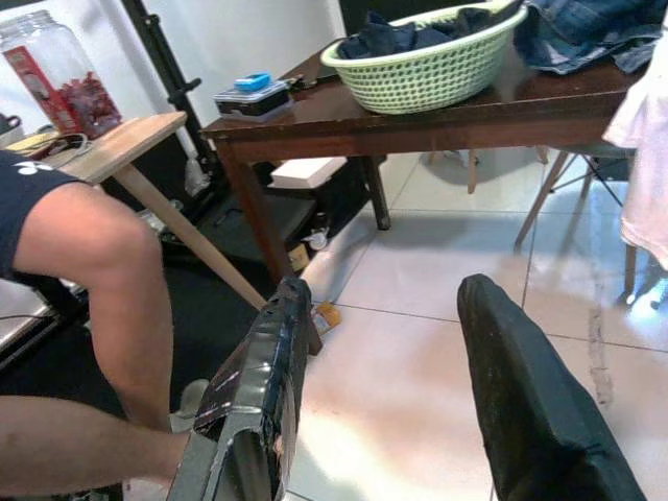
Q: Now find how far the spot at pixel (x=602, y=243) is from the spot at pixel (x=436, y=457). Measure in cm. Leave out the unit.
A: 75.5
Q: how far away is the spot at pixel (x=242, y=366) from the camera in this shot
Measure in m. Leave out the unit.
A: 0.072
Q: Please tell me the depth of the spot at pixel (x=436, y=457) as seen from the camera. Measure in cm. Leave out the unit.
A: 86.7
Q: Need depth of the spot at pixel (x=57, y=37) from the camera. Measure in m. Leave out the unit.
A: 0.840
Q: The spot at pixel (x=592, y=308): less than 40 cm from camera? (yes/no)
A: No.
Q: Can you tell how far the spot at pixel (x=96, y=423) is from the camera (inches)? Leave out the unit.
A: 21.7
